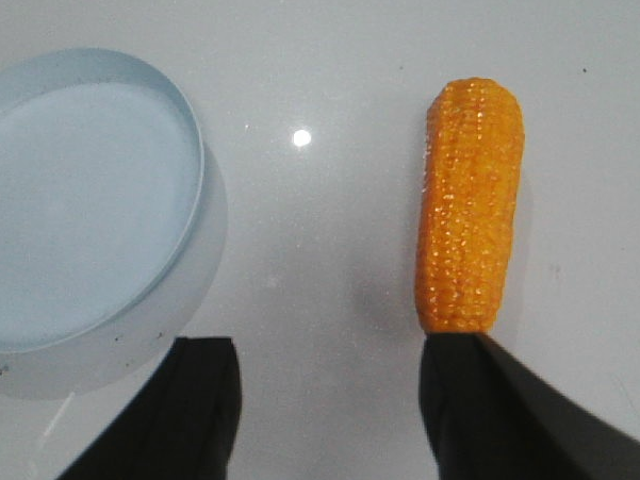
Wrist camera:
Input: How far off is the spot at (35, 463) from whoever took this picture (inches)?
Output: Its depth is about 10.1 in.
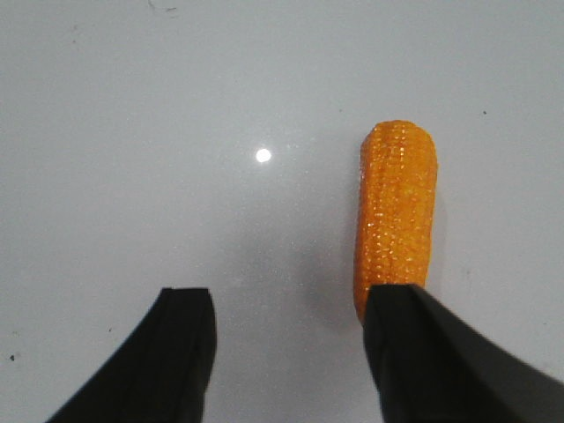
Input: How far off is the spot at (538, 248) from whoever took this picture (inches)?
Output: Its depth is about 10.3 in.
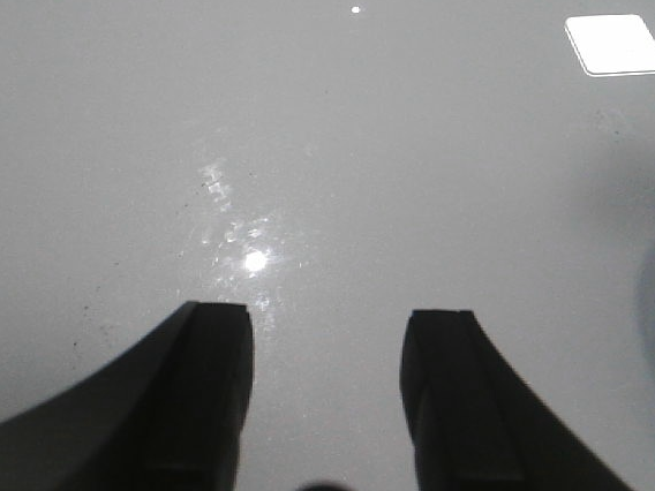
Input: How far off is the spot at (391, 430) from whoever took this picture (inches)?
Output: Its depth is about 11.0 in.
